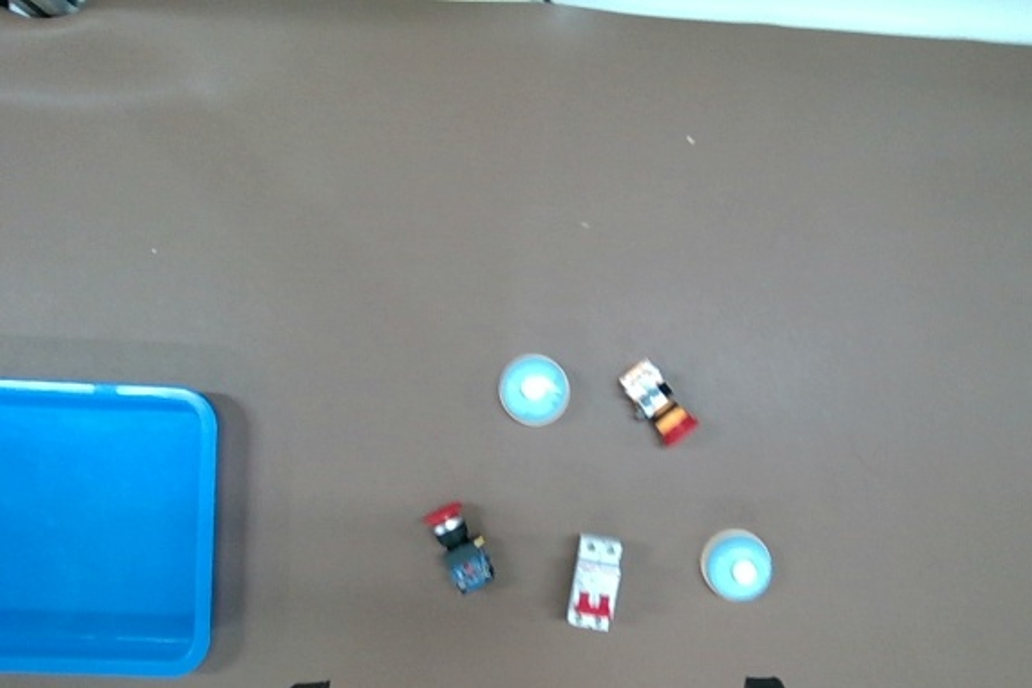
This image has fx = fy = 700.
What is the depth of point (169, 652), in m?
0.636
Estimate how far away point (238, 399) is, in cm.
65.4
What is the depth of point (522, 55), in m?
0.651
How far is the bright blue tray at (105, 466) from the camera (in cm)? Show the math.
True size ≈ 26.1 cm
Edge pixels: (101, 674), (109, 384)
Apparent size = √((109 − 101)² + (674 − 384)²) = 290 px
Distance from the camera = focal length × true size / apparent size = 700 × 26.1 / 290 = 63.0 cm
